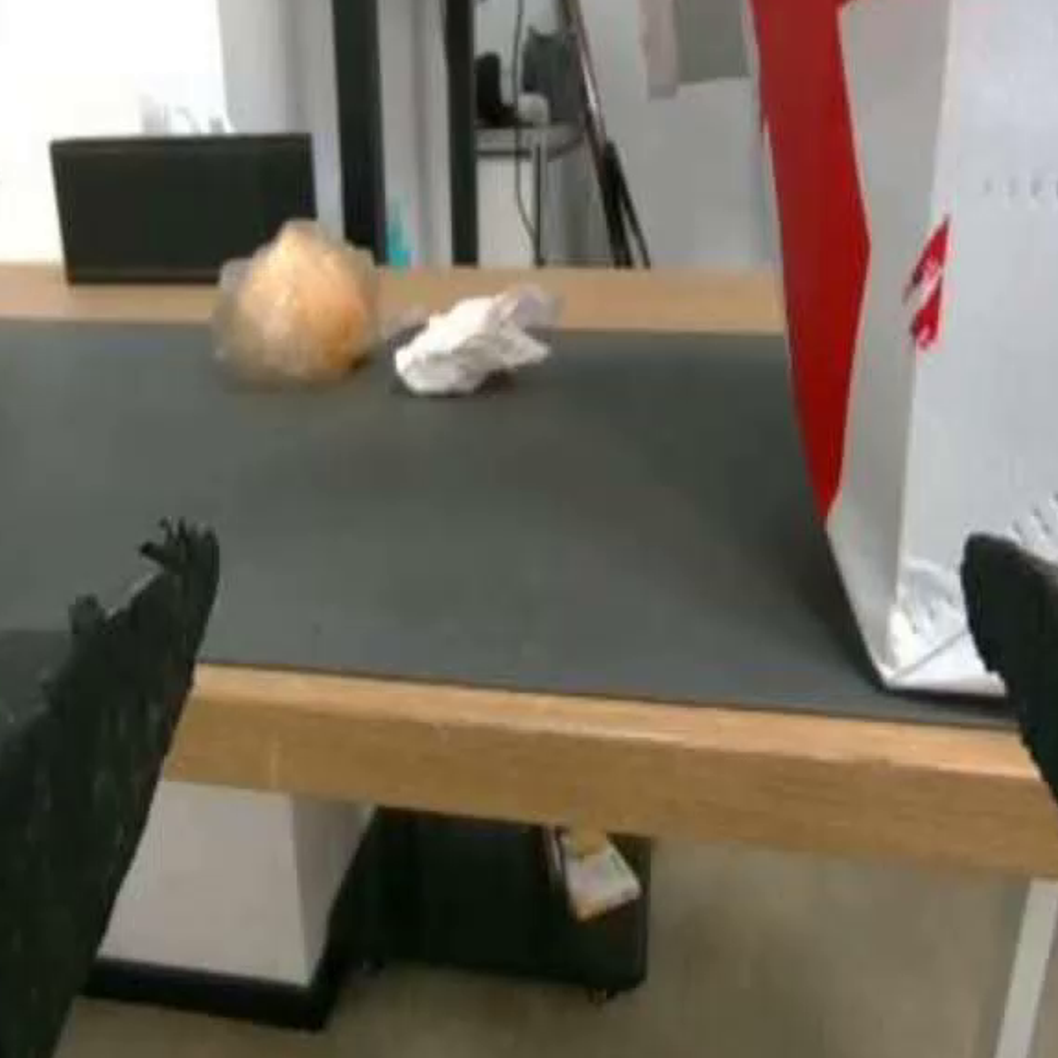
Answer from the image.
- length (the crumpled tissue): 9.8 cm
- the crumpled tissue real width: 4.3 cm
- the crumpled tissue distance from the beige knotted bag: 10.1 cm
